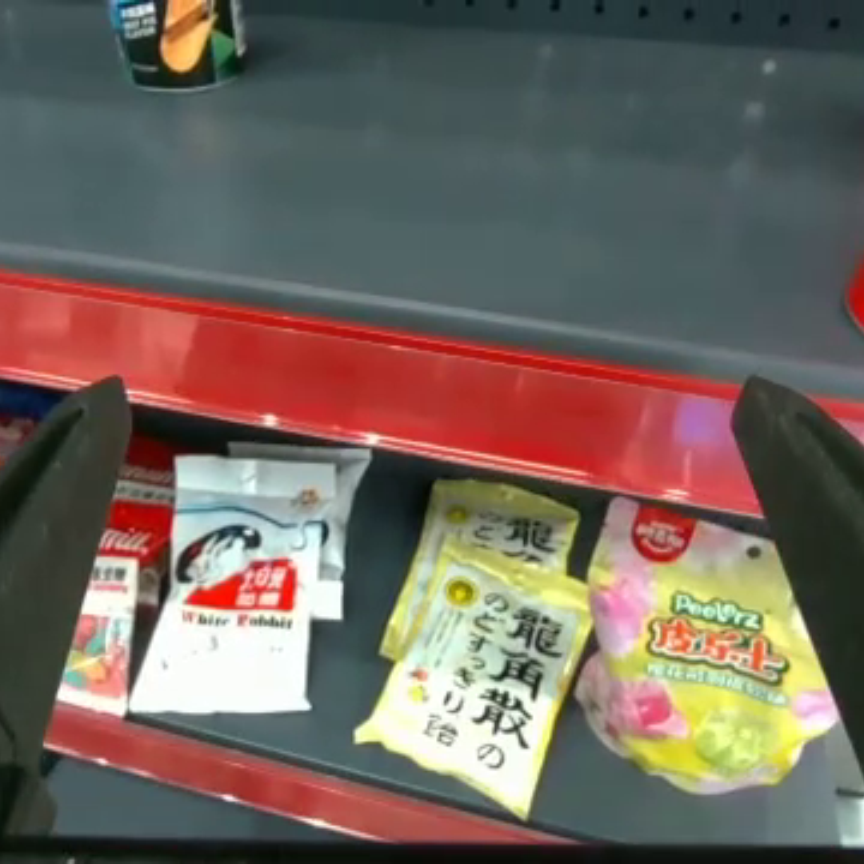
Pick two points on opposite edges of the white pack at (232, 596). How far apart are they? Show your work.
True size ~ 20.6 cm
Edge pixels: (218, 711), (249, 459)
Size in the image = sqrt((249 - 218)**2 + (711 - 459)**2) = 254 px
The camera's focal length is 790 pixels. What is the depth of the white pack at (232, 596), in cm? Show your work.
Distance = focal length * true size / size in the image = 790 * 20.6 / 254 = 64.1 cm
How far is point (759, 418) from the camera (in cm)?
12.5
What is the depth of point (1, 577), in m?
0.09
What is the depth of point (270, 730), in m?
0.59
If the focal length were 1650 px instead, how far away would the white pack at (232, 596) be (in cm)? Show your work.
Distance = focal length * true size / size in the image = 1650 * 20.6 / 254 = 133.8 cm
